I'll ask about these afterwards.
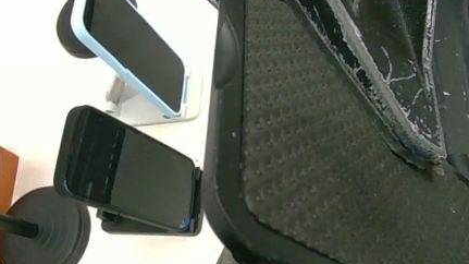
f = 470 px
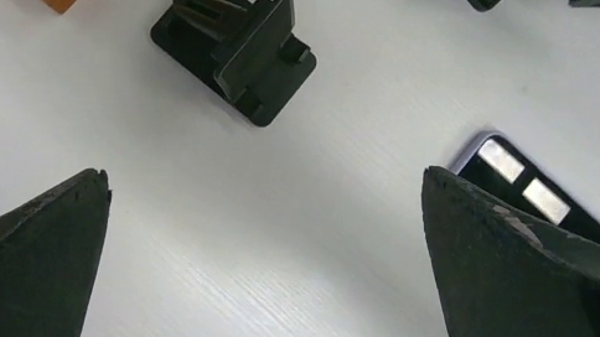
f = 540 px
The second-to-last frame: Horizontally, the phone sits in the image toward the left.
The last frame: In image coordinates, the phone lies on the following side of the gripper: right.
